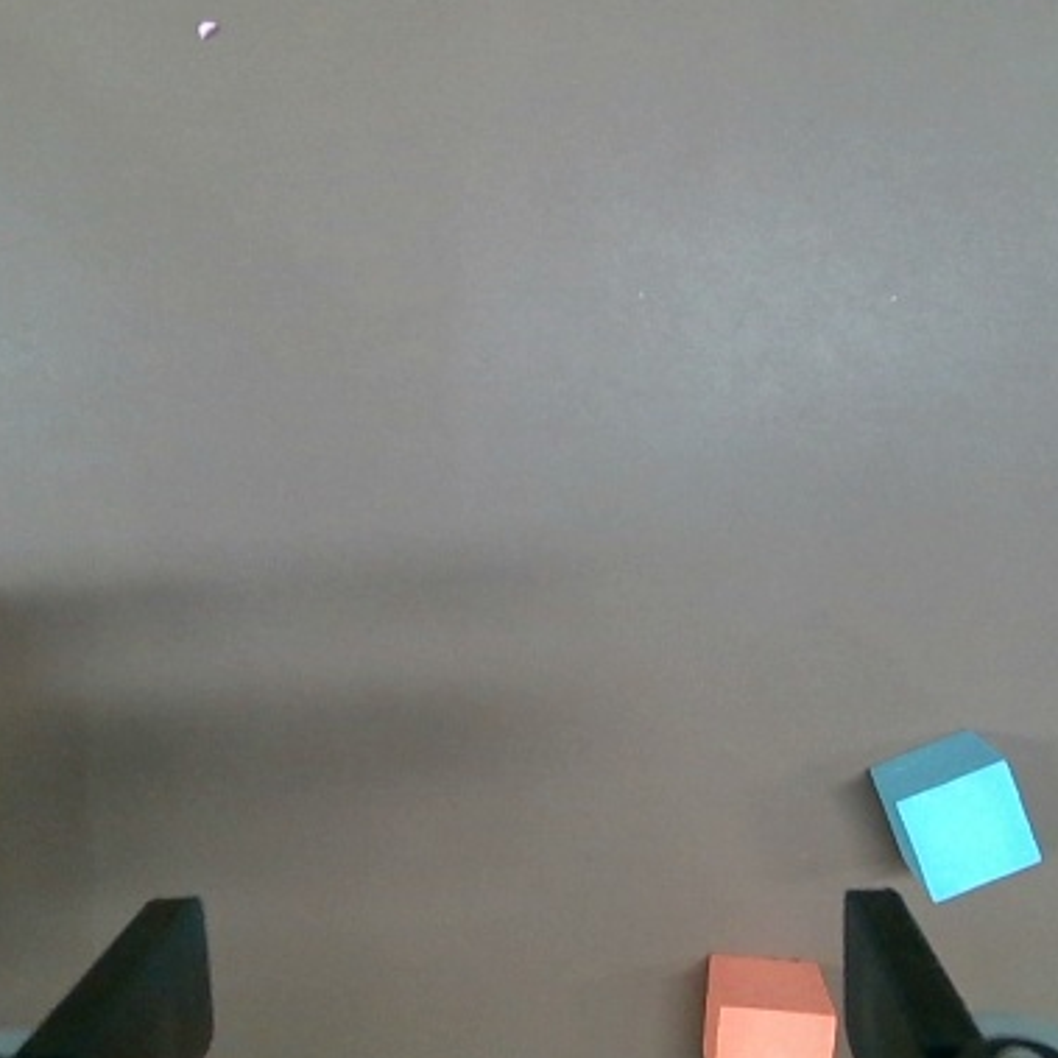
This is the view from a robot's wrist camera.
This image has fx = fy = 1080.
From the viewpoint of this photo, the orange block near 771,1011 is 57.0cm away.
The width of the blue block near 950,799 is 6.6cm.
